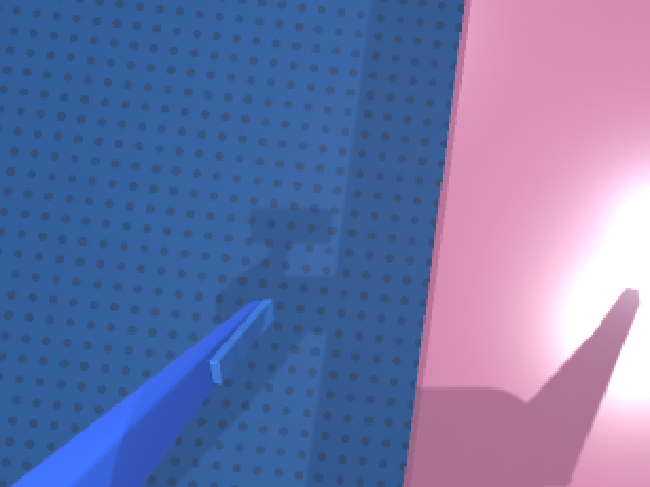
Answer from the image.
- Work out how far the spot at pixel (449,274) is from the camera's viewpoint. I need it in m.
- 0.207 m
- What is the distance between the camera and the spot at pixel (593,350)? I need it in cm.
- 19.7 cm
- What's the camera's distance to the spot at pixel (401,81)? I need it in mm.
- 1122 mm
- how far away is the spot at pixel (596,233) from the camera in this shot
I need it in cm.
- 19.9 cm
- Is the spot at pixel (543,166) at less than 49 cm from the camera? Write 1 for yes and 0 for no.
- 1
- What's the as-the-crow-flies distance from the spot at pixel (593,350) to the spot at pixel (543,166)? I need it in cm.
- 5.3 cm
